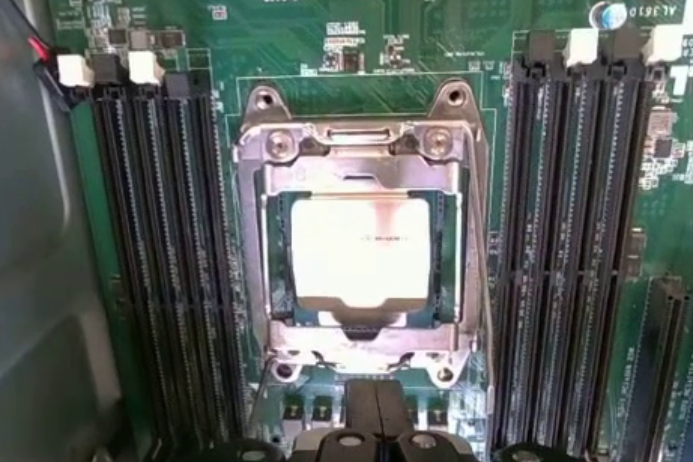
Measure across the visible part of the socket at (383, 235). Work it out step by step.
Physical span ≈ 7.7 cm
Edges: (241, 239), (485, 233)
Apparent span = sqrt((485 - 241)^2 + (239 - 233)^2) = 244 px
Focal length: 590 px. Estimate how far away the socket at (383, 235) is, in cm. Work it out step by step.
Distance from the camera = focal length * physical span / apparent span = 590 * 7.7 / 244 = 18.6 cm
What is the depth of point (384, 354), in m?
0.197
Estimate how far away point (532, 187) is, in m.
0.175
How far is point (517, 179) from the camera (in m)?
0.175
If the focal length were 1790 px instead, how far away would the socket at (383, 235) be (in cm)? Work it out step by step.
Distance from the camera = focal length * physical span / apparent span = 1790 * 7.7 / 244 = 56.5 cm
